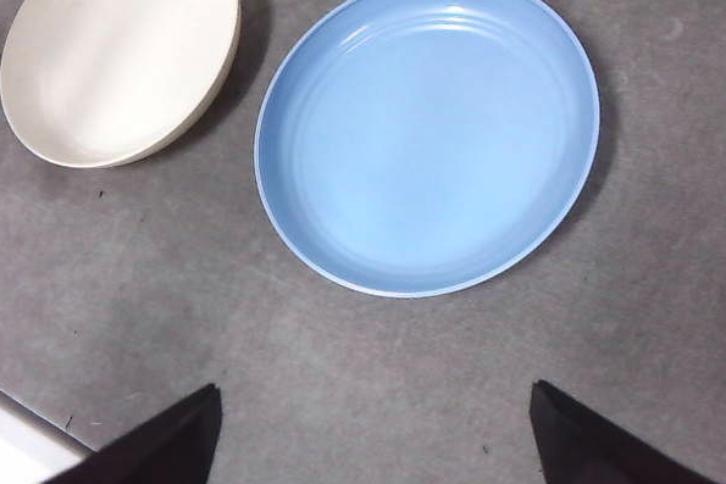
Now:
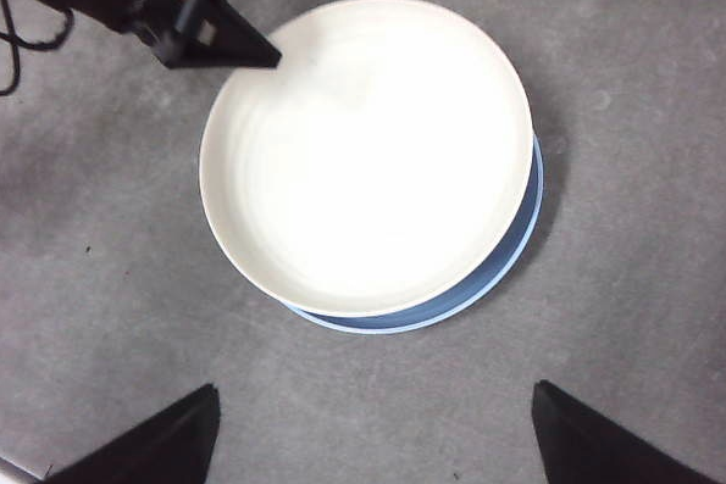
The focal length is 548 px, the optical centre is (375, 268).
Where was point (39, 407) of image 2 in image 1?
[58, 358]
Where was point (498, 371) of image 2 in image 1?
[535, 339]
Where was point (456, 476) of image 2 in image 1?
[486, 449]
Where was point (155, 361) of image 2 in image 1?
[172, 315]
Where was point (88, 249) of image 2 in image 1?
[101, 193]
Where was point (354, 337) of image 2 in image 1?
[378, 298]
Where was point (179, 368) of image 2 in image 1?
[197, 323]
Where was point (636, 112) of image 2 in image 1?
[712, 44]
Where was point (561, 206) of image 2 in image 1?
[618, 155]
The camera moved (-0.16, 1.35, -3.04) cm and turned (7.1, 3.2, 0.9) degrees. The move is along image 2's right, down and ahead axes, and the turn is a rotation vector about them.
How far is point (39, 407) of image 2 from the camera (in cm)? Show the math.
In image 1: (58, 358)
Lens distortion: small
Corrected for the turn = (58, 358) rotated by (-7.1, -3.2, -0.9) degrees = (7, 440)
Shift in y = 440 − 407 = 33 px
Pixels from centre = 440 − 268 = 172 px
Depth = (focal length × move down − pixels from centre × move ahead) / shift = (548 × 1.35 − 172 × (-3.04)) / 33 = (739.8 − (-522.88)) / 33 = 1262.68 / 33 = 38.3 cm
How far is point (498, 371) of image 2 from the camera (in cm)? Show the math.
In image 1: (535, 339)
Lens distortion: small
Corrected for the turn = (535, 339) rotated by (-7.1, -3.2, -0.9) degrees = (507, 406)
Shift in y = 406 − 371 = 35 px
Pixels from centre = 406 − 268 = 138 px
Depth = (focal length × move down − pixels from centre × move ahead) / shift = (548 × 1.35 − 138 × (-3.04)) / 35 = (739.8 − (-419.52)) / 35 = 1159.32 / 35 = 33.1 cm
